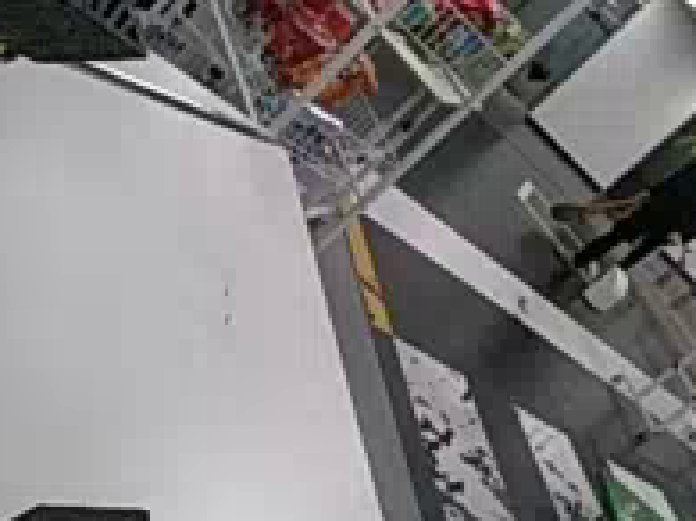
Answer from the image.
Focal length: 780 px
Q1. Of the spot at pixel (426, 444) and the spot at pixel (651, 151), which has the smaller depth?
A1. The spot at pixel (426, 444)

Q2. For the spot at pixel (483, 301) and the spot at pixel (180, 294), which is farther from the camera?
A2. The spot at pixel (483, 301)

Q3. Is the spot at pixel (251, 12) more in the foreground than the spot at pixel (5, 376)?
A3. Nope

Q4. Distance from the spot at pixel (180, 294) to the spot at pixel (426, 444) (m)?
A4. 1.84 m

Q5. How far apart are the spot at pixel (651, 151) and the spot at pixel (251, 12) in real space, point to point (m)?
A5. 6.81 m

